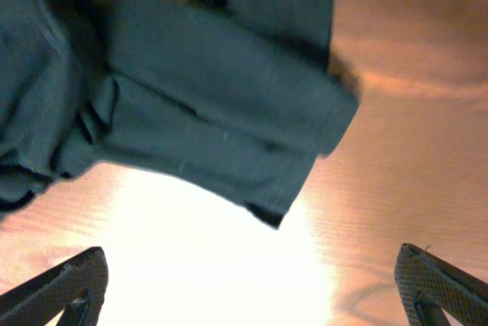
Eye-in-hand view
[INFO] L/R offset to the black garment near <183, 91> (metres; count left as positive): 0.059
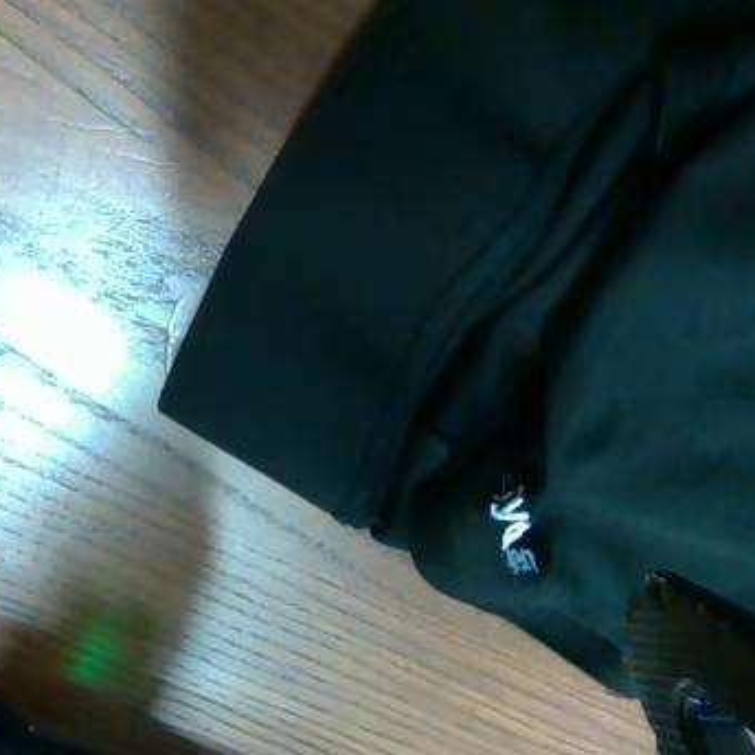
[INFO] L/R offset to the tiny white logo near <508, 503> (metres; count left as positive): -0.061
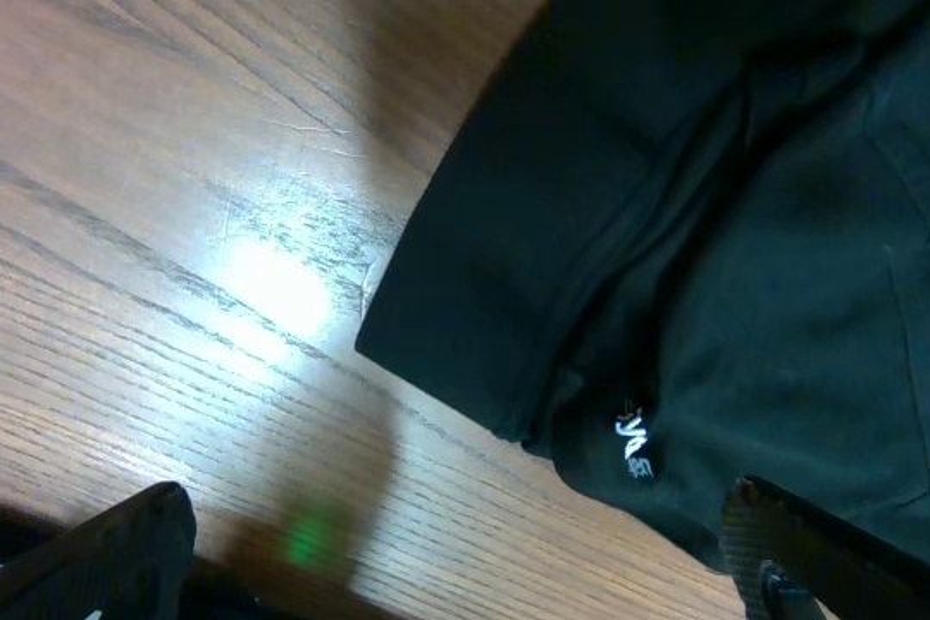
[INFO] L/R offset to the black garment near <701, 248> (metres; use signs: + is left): -0.082
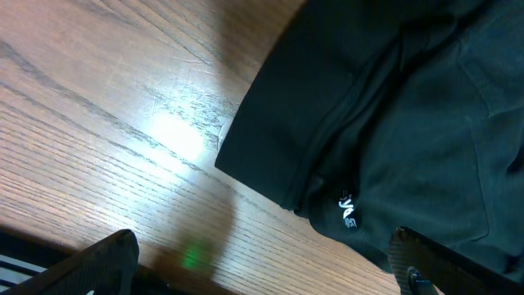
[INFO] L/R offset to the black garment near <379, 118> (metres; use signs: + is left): -0.082
